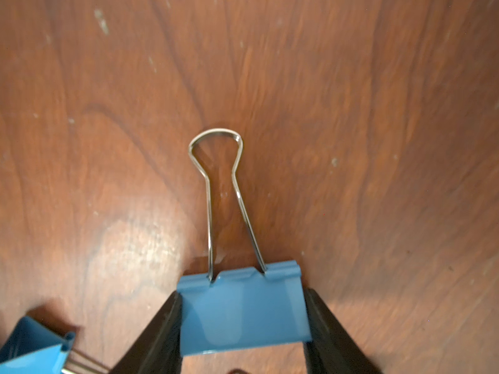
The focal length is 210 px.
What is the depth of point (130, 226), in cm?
8.4
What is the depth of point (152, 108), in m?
0.072
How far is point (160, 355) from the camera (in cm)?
6.3
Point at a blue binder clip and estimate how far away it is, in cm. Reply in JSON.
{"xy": [245, 309], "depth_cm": 7.9}
